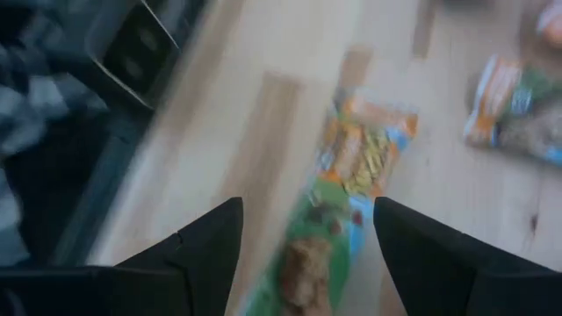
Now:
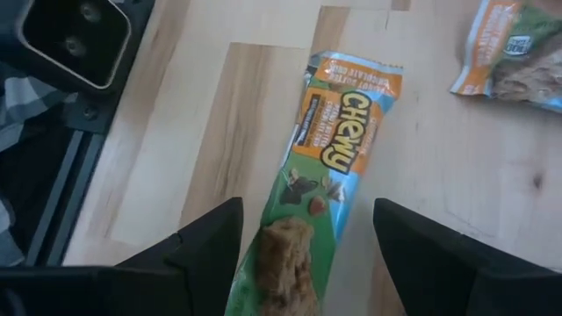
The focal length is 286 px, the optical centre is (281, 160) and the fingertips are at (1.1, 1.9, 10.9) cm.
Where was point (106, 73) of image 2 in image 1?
[147, 89]
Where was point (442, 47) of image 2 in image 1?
[454, 95]
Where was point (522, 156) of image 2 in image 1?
[520, 200]
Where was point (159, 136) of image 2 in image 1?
[194, 149]
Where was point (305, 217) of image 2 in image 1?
[325, 235]
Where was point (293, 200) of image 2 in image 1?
[315, 220]
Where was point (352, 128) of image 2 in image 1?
[372, 162]
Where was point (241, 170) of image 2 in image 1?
[267, 190]
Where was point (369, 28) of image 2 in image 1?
[390, 72]
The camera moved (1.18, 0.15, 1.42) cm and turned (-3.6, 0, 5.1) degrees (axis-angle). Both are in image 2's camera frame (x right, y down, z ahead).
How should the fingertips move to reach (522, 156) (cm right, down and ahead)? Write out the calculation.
In image 1: (520, 200)
Lens distortion: small
Corrected for the turn = (520, 200) rotated by (3.6, 0, -5.1) degrees = (521, 161)
Shift in y = 161 - 156 = 5 px, too small to triangulate
Depth ≈ 11.5 cm
Right of the camera = (x - centre x) × depth / focal length = (522 - 281) × 11.5 / 286 = 9.7 cm
Down from the camera = (y - centre y) × depth / focal length = (156 - 160) × 11.5 / 286 = -0.2 cm
Offset = (right, down, depth) - fingertips = (9.7, -0.2, 11.5) - (1.1, 1.9, 10.9) = (8.6, -2.1, 0.6) cm
Between the fingers? no
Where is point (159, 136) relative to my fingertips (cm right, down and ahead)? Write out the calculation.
In image 1: (194, 149)
Lens distortion: small
Corrected for the turn = (194, 149) rotated by (3.6, 0, -5.1) degrees = (192, 139)
Shift in x = 192 - 159 = 33 px
Pixels from centre = 192 - 281 = -89 px
Depth = (focal length × move right - pixels from centre × move ahead) / shift = (286 × 1.18 - (-89) × 1.42) / 33 = (337.48 - (-126.38)) / 33 = 463.86 / 33 = 14.1 cm
Right of the camera = (x - centre x) × depth / focal length = (159 - 281) × 14.1 / 286 = -6.0 cm
Down from the camera = (y - centre y) × depth / focal length = (136 - 160) × 14.1 / 286 = -1.2 cm
Offset = (right, down, depth) - fingertips = (-6.0, -1.2, 14.1) - (1.1, 1.9, 10.9) = (-7.1, -3.1, 3.2) cm
Between the fingers? no
